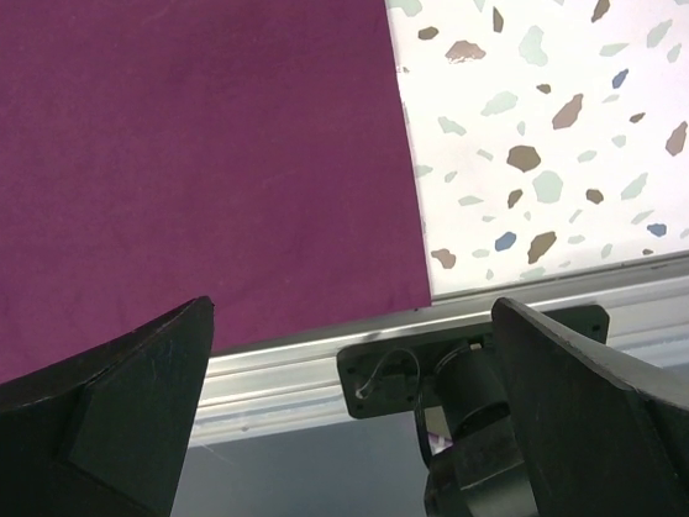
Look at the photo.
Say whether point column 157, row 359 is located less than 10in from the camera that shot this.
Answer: Yes
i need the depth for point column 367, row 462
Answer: Approximately 16.8in
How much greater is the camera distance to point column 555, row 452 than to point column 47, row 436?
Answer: Approximately 1.2in
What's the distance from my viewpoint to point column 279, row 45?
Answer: Approximately 9.5in
